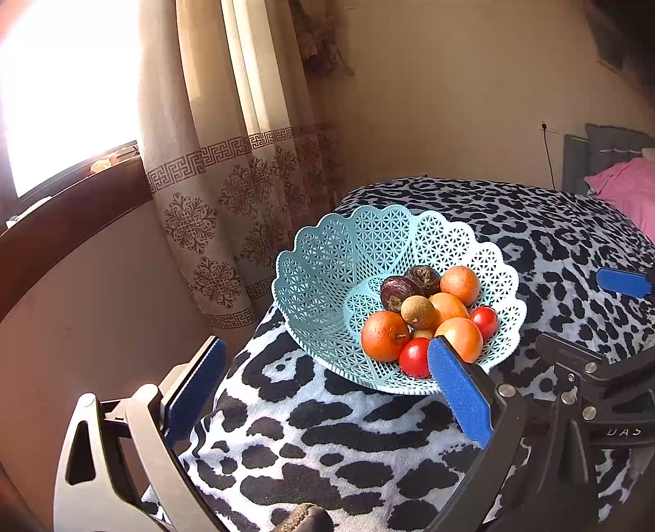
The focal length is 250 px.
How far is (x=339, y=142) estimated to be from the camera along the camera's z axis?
1.58 meters

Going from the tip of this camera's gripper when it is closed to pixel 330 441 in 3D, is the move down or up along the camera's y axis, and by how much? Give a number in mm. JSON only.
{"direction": "down", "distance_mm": 74}

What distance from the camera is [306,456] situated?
0.406ft

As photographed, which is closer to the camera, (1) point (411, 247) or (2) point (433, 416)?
(2) point (433, 416)

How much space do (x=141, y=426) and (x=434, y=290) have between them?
238mm

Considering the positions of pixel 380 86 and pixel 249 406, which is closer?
pixel 249 406

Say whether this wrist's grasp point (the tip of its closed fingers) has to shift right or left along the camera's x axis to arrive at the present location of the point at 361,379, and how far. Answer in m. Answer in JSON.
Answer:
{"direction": "right", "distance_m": 0.021}

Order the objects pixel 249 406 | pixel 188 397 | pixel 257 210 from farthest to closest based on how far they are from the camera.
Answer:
pixel 257 210
pixel 249 406
pixel 188 397

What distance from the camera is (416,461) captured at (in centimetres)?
11.4

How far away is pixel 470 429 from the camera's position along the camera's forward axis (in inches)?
2.44

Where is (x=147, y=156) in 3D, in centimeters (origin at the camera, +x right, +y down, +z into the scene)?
(-38.2, -24.1, 40.2)

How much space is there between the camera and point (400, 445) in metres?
0.12

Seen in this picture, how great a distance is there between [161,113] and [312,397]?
563 mm

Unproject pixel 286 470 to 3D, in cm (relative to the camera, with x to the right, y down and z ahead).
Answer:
(-2.4, 12.3, 11.6)

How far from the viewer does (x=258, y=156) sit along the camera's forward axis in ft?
2.42

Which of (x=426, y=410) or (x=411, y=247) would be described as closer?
(x=426, y=410)

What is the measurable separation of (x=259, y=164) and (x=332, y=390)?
747 mm

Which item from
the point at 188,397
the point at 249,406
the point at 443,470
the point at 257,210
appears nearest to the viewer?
the point at 188,397

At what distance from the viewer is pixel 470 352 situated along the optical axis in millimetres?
141

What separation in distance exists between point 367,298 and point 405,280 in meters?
0.06

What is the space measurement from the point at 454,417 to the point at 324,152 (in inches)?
66.57

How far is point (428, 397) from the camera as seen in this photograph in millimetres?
155

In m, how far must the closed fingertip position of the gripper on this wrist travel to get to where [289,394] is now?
0.07

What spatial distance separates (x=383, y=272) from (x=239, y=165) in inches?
19.19

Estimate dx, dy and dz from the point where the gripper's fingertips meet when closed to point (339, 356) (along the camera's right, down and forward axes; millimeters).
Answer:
(11, 32, 53)

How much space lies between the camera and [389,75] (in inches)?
48.55

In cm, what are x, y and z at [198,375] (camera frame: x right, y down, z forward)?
(-4.8, 4.0, 8.0)
